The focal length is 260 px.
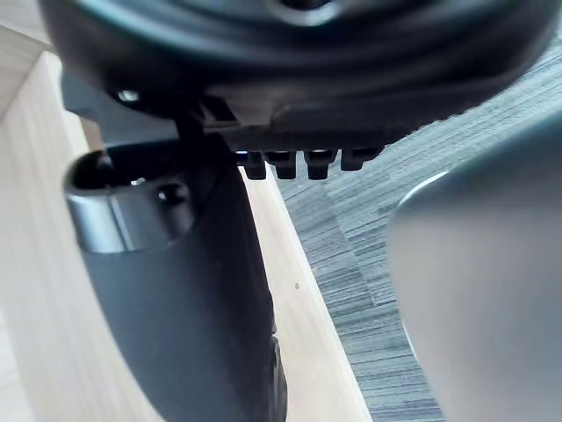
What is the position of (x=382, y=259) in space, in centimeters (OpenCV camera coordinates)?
(21.6, 10.4, 59.6)

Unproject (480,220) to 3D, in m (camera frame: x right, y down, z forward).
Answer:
(0.105, 0.004, 0.142)

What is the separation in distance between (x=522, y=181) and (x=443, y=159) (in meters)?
0.455

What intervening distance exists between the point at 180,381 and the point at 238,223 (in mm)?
39

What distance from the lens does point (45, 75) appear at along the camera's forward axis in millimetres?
316

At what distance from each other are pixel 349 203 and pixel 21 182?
0.580 meters

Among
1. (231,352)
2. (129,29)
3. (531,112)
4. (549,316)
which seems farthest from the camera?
(531,112)

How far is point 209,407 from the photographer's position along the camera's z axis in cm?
6.6

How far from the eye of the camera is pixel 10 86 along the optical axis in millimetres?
329

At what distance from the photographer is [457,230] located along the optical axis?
0.150 metres

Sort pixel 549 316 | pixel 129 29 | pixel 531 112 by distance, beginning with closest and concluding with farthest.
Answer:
pixel 129 29 → pixel 549 316 → pixel 531 112

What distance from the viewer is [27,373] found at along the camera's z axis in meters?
0.344

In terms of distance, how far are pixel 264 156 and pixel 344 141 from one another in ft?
0.111

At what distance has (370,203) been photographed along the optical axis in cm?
60.2

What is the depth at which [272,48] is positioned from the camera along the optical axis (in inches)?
1.63

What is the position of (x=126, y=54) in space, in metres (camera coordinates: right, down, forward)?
(-0.026, -0.026, 0.043)

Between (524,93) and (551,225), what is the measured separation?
1.666 ft

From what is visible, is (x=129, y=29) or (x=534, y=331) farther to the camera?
(x=534, y=331)

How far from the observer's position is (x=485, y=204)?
0.142 meters

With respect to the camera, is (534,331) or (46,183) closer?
(534,331)

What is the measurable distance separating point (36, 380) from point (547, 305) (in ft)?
1.749

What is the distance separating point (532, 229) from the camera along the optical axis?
12.8 centimetres

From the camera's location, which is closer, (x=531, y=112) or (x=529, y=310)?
(x=529, y=310)
